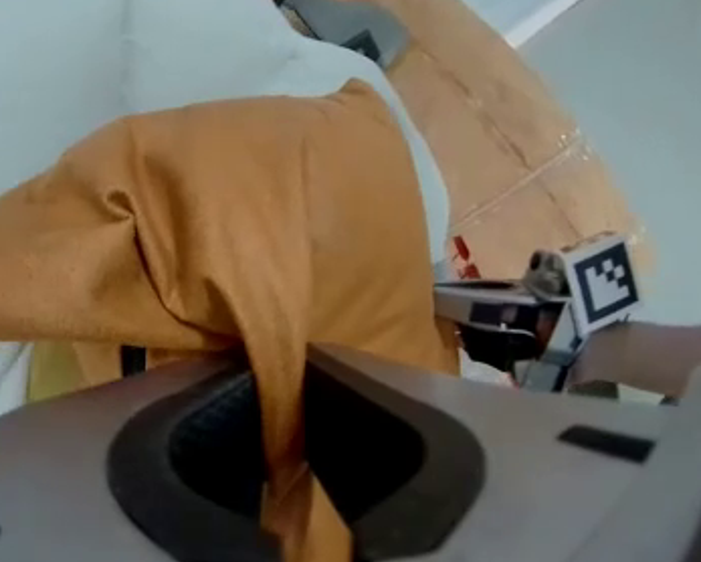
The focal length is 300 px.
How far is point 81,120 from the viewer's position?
15.9 cm

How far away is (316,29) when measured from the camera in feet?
2.706

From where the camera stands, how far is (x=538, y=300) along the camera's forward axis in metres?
0.260

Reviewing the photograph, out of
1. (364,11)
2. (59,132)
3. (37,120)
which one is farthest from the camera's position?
(364,11)

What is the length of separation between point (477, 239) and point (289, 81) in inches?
29.06

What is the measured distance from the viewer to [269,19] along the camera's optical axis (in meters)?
0.277

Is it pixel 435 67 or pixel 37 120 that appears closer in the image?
pixel 37 120

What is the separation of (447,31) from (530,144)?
18.08 inches

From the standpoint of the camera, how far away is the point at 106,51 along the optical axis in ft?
0.503

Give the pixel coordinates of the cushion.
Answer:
[235,215]

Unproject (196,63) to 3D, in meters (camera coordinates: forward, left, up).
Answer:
(0.232, 0.154, 0.220)

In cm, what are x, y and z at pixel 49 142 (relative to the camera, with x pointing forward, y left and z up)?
(14.0, 22.2, 8.9)

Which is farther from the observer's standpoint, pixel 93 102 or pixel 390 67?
pixel 390 67

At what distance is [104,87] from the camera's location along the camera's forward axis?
0.549 feet

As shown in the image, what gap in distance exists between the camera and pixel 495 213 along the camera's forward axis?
34.54 inches

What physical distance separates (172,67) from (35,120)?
14.9 centimetres

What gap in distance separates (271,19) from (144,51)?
0.597ft

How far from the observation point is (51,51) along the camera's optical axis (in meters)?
0.112
